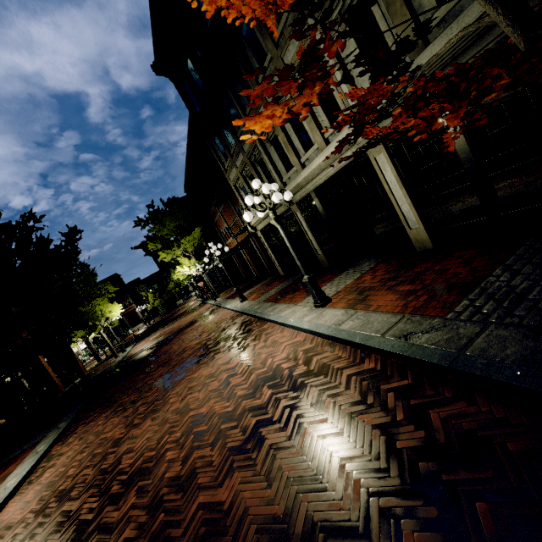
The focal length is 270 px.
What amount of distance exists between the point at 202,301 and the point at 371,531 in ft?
100

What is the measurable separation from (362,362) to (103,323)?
79.6 feet

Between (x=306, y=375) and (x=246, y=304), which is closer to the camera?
(x=306, y=375)

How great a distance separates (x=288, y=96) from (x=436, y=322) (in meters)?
7.84

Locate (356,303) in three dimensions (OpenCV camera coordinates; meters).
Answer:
(1.95, 0.74, 6.13)

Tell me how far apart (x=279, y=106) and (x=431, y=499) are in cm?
429

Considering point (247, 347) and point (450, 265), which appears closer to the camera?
point (450, 265)

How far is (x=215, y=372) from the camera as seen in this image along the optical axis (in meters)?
7.24

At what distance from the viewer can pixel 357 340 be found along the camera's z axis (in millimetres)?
4535

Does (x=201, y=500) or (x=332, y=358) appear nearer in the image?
(x=201, y=500)

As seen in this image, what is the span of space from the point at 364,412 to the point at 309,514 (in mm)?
1208

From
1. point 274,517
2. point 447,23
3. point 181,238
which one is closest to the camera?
point 274,517

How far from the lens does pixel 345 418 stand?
329 cm

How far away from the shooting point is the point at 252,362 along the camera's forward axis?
647 centimetres

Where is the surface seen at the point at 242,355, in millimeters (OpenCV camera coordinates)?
(-770, 2286, 7352)

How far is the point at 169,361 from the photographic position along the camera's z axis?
11492 mm

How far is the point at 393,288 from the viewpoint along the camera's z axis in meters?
5.84

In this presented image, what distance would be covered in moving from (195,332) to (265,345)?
887 centimetres

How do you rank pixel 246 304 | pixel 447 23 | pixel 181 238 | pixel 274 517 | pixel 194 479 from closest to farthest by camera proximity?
pixel 274 517
pixel 194 479
pixel 447 23
pixel 246 304
pixel 181 238

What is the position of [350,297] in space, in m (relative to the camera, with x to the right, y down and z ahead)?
(1.96, 0.66, 6.70)

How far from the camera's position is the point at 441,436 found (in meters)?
2.47

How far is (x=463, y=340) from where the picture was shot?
323 cm

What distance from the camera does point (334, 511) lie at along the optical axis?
7.72ft
